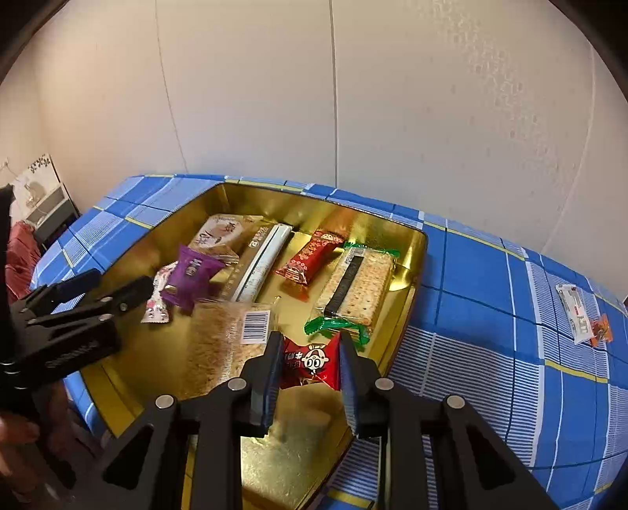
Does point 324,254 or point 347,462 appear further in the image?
point 324,254

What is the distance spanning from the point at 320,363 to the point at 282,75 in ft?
1.282

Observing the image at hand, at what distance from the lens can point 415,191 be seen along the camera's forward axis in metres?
0.331

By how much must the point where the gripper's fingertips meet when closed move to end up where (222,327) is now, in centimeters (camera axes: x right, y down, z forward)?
(-6.6, 0.3, 4.1)

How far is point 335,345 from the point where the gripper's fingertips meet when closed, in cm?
2.4

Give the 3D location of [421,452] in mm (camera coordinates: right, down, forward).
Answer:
(30, 47, 45)

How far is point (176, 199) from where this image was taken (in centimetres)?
39.5

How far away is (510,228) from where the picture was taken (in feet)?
0.925

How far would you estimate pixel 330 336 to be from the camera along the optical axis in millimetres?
192

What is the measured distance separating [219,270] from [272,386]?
18.6 cm

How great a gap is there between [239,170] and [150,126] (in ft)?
1.068

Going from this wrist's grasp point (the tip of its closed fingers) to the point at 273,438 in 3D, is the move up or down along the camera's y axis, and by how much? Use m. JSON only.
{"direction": "down", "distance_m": 0.079}

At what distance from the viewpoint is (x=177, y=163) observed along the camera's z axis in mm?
502

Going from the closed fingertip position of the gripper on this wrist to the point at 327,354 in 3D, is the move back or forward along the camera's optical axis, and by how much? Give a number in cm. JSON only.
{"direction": "back", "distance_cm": 2.0}

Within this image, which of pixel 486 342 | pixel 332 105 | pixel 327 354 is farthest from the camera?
pixel 332 105

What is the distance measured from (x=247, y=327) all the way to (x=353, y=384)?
0.351 ft

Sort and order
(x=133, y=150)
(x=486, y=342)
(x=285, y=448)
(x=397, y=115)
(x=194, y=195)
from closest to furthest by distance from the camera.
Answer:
(x=285, y=448)
(x=486, y=342)
(x=397, y=115)
(x=194, y=195)
(x=133, y=150)

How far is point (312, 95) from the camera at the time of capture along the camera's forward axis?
11.42 inches

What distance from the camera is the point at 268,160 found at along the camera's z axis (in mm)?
406

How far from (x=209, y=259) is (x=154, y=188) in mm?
388

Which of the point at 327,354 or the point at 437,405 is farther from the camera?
the point at 327,354

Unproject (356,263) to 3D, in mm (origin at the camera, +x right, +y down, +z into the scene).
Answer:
(43, -10, 216)

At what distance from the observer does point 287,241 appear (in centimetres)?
27.9

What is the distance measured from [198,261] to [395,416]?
8.64 inches

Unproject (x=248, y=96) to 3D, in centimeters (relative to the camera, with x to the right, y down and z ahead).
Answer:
(-10.4, -30.6, 32.2)

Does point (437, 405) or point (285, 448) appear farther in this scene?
point (285, 448)

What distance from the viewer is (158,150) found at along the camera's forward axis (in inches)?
19.41
